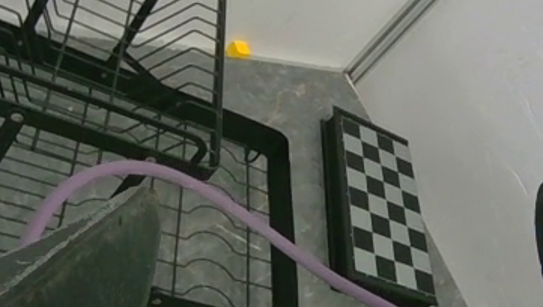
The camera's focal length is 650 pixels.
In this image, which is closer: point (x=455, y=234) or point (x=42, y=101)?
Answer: Point (x=42, y=101).
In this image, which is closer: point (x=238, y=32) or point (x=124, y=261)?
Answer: Point (x=124, y=261).
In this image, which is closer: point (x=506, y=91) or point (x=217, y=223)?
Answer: Point (x=217, y=223).
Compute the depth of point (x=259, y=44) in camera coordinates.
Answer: 108.0 cm.
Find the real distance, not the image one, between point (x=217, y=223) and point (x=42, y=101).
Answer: 24.4 cm.
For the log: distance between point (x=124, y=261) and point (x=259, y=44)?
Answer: 96.9 cm.
